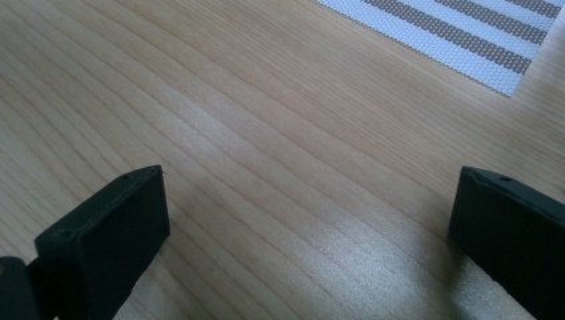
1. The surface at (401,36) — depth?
5.4 in
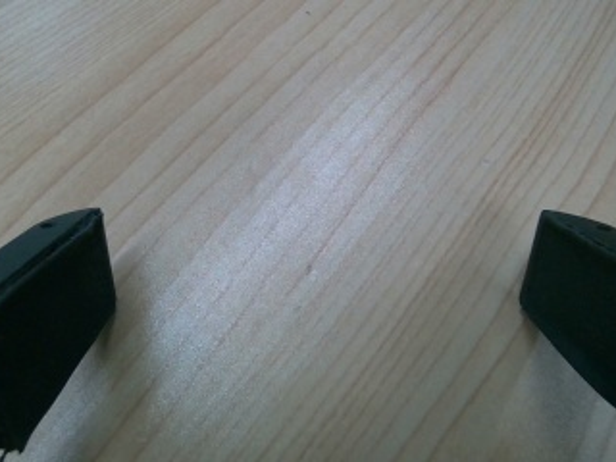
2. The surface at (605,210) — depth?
4.4 in
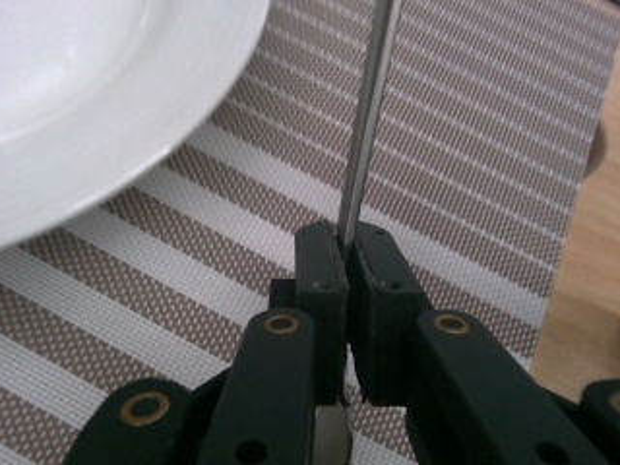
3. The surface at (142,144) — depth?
4.2 in
